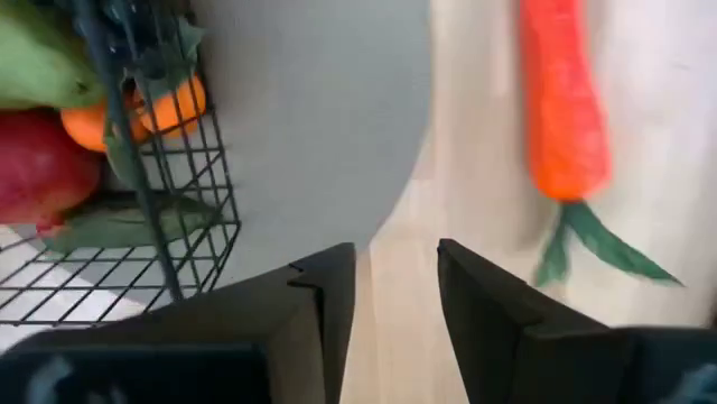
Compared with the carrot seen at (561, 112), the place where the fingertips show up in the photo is lower.
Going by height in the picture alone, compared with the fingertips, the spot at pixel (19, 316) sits lower.
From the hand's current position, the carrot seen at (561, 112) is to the right.
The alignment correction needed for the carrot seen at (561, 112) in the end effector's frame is 0.086 m to the right and 0.036 m up.
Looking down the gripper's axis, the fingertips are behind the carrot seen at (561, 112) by 0.077 m.
